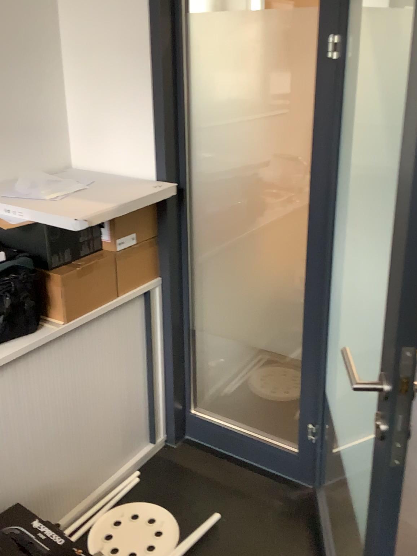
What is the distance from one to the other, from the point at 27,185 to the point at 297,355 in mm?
1191

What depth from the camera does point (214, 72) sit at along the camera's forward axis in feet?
6.55

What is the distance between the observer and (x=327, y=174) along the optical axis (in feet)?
5.92

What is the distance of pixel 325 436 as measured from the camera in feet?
6.88

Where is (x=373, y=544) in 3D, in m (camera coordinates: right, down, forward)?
(0.34, 0.54, 1.18)

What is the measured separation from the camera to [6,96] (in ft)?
6.60

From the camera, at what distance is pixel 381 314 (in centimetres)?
103

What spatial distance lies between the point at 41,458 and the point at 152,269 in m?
0.77

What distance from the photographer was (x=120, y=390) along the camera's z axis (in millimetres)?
2238

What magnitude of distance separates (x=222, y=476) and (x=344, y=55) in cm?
164

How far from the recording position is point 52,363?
1889mm

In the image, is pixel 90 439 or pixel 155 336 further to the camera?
pixel 155 336

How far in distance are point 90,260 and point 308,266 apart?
753mm

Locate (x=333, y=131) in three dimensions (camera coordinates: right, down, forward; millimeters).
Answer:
(391, -459, 1745)

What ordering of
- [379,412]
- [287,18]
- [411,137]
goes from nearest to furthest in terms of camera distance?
[411,137], [379,412], [287,18]

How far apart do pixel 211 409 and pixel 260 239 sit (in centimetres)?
101

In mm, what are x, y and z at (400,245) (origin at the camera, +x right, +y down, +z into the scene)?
(324, -56, 946)

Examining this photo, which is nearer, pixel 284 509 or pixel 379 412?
pixel 379 412

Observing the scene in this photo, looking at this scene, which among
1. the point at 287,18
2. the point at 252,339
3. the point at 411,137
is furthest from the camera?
the point at 252,339

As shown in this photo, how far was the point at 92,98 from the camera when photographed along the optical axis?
86.4 inches

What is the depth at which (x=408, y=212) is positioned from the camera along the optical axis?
91 centimetres

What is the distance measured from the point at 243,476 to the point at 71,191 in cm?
131

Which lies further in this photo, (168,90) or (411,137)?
(168,90)
